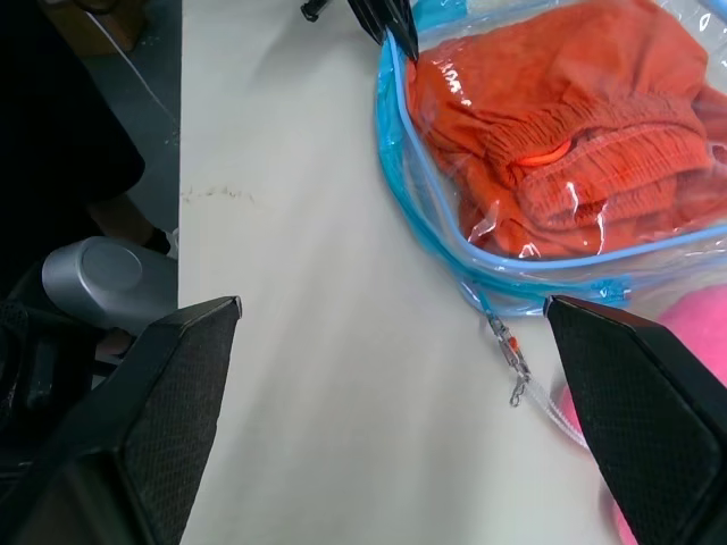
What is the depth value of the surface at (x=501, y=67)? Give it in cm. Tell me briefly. Seen from the camera, the surface at (x=501, y=67) lies at a depth of 28 centimeters.
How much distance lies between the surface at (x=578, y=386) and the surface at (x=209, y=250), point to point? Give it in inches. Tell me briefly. Taking depth into account, the surface at (x=578, y=386) and the surface at (x=209, y=250) are 9 inches apart.
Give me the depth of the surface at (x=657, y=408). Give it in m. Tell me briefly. From the viewpoint of this photo, the surface at (x=657, y=408) is 0.07 meters away.
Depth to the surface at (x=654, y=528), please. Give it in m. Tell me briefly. In this image, the depth of the surface at (x=654, y=528) is roughly 0.07 meters.
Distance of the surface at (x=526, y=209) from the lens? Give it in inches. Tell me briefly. From where the picture was taken, the surface at (x=526, y=209) is about 9 inches away.
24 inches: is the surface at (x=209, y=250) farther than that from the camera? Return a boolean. False
